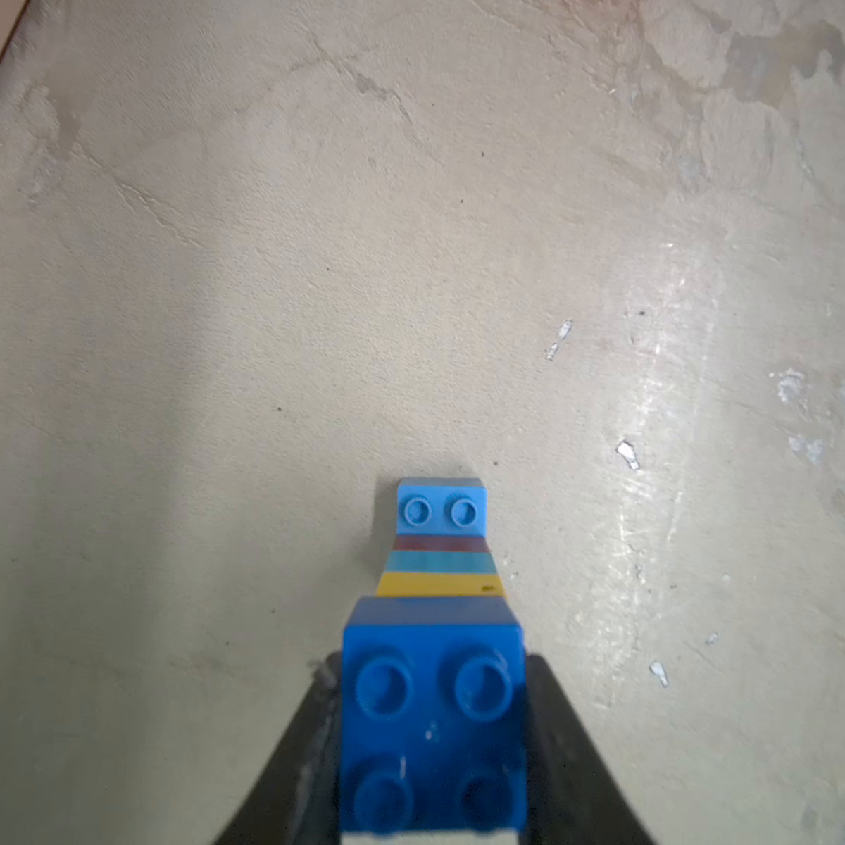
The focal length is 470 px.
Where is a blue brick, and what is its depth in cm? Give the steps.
Pixel: (432, 655)
Edges: (342, 716), (523, 714)
Span in the image = √((523 - 342)² + (716 - 714)²) = 181 px
Real span ≈ 3.0 cm
Depth = focal length · real span / span in the image = 470 · 3.0 / 181 = 7.8 cm
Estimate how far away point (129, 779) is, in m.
0.18
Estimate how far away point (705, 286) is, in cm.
18.3
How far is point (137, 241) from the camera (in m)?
0.18
